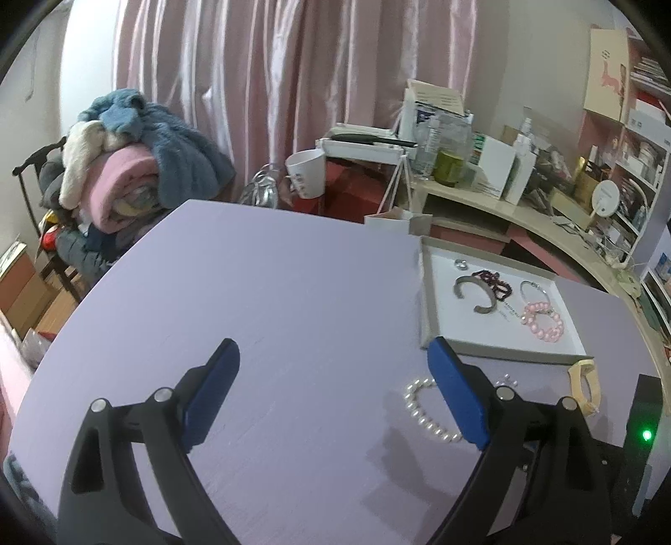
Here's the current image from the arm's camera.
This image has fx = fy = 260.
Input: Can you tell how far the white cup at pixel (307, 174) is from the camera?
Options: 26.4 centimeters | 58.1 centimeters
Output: 58.1 centimeters
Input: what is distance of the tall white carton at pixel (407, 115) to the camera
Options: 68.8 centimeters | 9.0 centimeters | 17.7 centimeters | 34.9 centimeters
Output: 68.8 centimeters
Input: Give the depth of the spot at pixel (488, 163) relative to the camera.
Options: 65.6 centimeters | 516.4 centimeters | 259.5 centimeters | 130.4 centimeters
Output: 65.6 centimeters
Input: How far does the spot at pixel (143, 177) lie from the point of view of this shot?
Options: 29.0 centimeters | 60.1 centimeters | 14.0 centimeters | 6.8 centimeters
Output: 60.1 centimeters
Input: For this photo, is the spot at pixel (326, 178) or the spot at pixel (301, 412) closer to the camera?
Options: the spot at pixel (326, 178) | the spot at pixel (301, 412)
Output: the spot at pixel (301, 412)
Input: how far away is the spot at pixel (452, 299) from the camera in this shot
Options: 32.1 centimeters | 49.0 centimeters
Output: 32.1 centimeters
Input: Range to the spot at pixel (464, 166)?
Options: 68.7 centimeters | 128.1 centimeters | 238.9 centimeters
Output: 68.7 centimeters
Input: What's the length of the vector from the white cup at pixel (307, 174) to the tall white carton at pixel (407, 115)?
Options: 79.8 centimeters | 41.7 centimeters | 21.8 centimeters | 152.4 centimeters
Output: 41.7 centimeters
